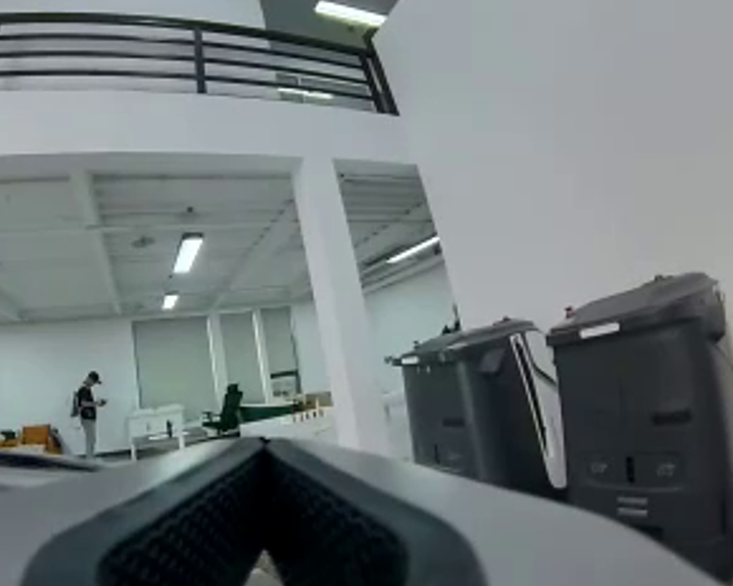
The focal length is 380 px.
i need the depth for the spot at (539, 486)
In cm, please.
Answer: 160.4 cm
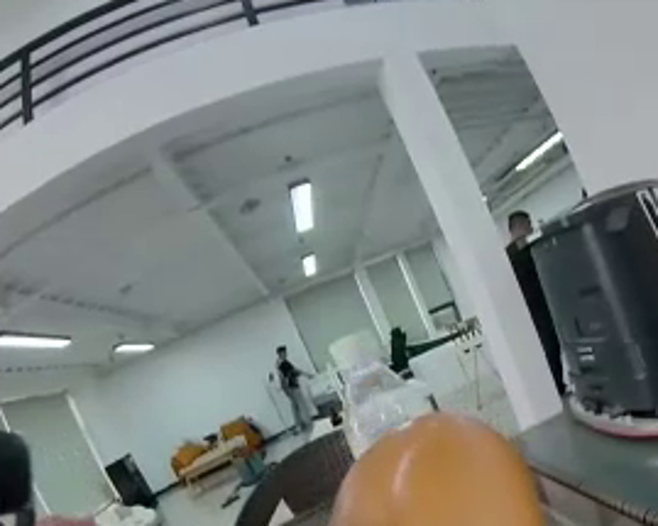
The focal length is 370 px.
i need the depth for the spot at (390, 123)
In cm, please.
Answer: 322.0 cm
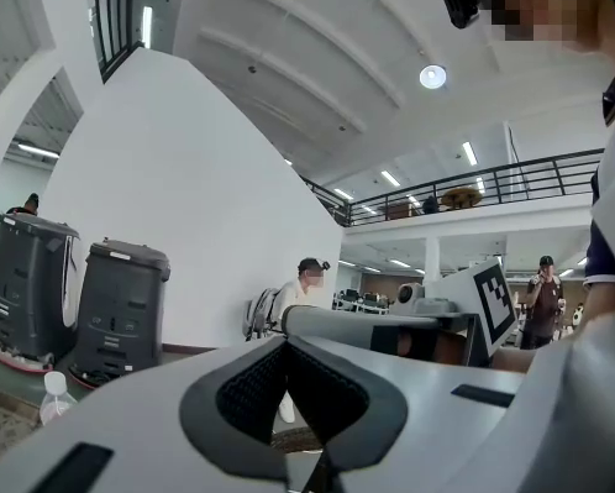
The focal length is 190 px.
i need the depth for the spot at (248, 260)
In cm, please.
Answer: 207.0 cm
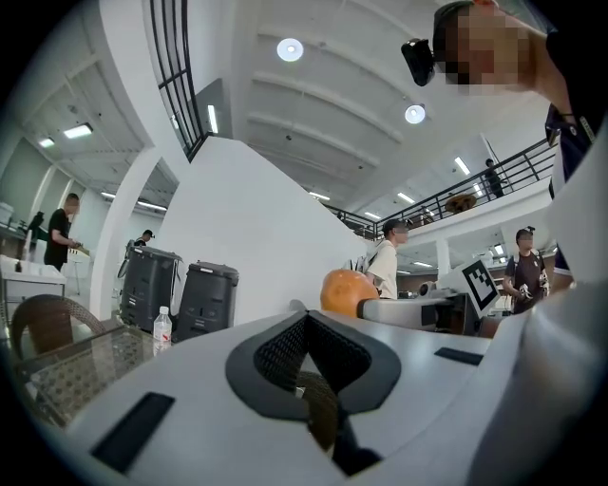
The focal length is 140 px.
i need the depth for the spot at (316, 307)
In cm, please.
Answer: 235.0 cm
